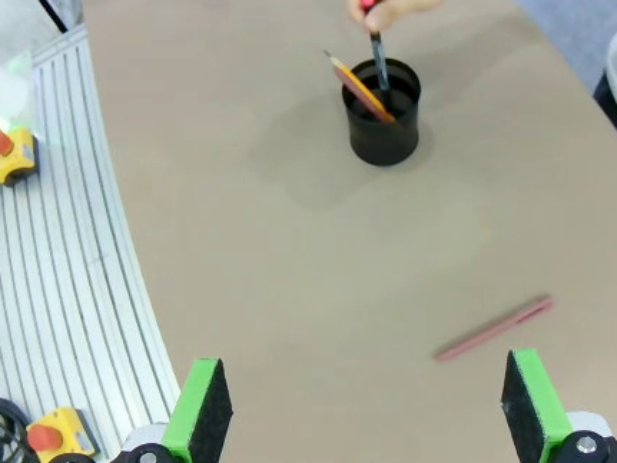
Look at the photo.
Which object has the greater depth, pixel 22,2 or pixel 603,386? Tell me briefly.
Pixel 22,2.
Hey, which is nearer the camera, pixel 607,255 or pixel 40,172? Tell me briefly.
Pixel 607,255, by the look of it.
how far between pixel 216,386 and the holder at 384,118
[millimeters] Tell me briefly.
454 mm
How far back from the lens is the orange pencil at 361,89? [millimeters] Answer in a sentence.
The camera is 517 mm from the orange pencil at 361,89.
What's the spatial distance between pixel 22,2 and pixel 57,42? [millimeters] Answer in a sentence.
They're about 979 mm apart.
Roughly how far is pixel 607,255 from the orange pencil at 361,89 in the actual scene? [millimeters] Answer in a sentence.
My estimate is 330 mm.
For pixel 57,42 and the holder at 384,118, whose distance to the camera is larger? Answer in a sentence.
I think pixel 57,42.
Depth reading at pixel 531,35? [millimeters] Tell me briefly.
About 622 mm.
